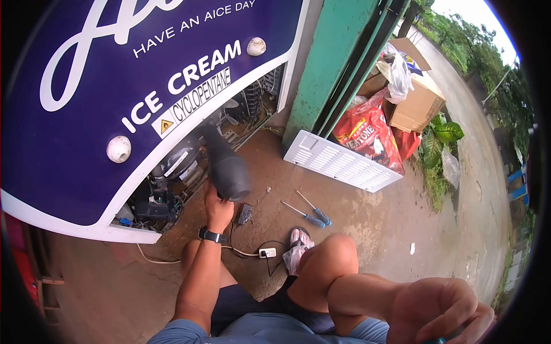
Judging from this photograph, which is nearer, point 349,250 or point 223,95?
point 223,95

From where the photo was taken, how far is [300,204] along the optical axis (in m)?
0.880

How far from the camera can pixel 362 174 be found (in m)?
0.839

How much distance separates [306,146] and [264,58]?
19.80 inches

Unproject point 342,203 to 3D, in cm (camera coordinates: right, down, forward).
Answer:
(40.4, 19.1, 92.6)

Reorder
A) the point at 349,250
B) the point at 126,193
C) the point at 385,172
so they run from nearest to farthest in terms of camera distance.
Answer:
the point at 126,193, the point at 349,250, the point at 385,172

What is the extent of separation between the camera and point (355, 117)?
0.586 meters

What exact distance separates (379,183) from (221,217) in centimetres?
89.0

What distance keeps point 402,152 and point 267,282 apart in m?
1.107

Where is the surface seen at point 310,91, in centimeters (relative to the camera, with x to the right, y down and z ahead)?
(13.2, -26.3, 54.0)

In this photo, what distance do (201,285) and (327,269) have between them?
0.959 feet

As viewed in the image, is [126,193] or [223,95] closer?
[126,193]

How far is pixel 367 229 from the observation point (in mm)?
890

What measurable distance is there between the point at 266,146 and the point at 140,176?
0.735m

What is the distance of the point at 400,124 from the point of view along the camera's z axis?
2.348 feet

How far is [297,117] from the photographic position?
2.260 feet

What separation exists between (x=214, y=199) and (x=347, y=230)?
0.772m

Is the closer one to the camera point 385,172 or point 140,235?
point 140,235

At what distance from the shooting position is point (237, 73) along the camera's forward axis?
300 millimetres

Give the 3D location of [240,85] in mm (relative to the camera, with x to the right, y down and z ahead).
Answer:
(-64, -180, 344)

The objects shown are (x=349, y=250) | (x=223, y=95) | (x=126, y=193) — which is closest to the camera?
(x=126, y=193)

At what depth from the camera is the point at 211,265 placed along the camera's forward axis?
1.167ft

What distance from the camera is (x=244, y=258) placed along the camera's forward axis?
75.1cm
